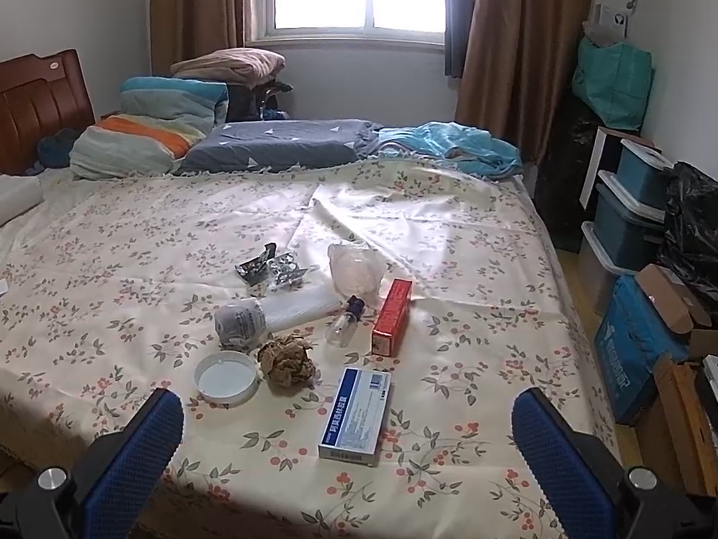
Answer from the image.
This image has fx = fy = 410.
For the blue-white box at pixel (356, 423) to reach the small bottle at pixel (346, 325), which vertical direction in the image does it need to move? Up.
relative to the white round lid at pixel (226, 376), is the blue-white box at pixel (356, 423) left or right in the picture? Right.
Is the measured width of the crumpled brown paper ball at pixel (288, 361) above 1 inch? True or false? True.
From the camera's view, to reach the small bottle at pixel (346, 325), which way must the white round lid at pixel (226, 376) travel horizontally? Right.
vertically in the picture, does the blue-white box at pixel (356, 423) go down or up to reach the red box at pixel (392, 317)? Up.
